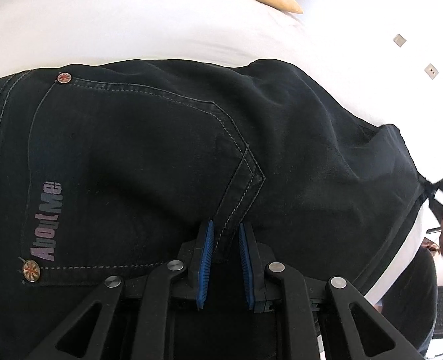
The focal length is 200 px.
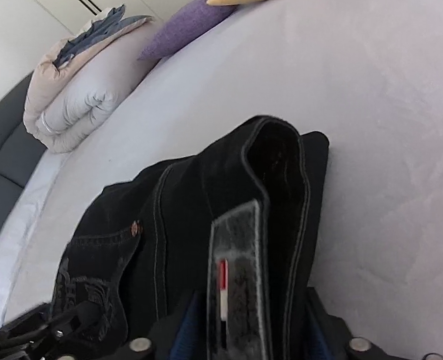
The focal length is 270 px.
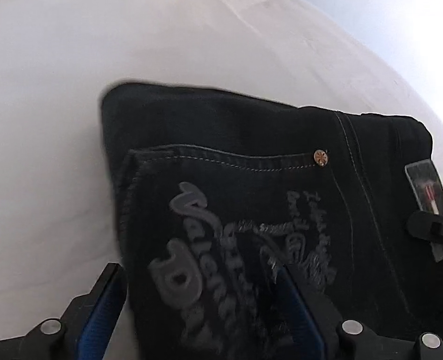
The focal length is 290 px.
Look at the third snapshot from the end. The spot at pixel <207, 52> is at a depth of 270 mm.
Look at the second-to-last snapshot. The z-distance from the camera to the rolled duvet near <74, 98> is 892 mm.
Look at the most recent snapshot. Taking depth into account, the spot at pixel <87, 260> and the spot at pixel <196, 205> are 69 mm apart.
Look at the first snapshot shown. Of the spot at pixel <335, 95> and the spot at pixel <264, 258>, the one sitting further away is the spot at pixel <335, 95>.
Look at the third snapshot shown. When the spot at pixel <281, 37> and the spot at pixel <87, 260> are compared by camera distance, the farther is the spot at pixel <281, 37>.
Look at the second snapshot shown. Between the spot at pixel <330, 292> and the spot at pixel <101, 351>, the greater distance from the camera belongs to the spot at pixel <101, 351>.
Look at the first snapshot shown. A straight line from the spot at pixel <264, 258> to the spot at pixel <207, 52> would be 297 mm long.
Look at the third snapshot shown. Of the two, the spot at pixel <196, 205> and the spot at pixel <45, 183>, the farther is the spot at pixel <45, 183>.
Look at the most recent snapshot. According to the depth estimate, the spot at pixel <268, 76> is 297 mm from the camera.
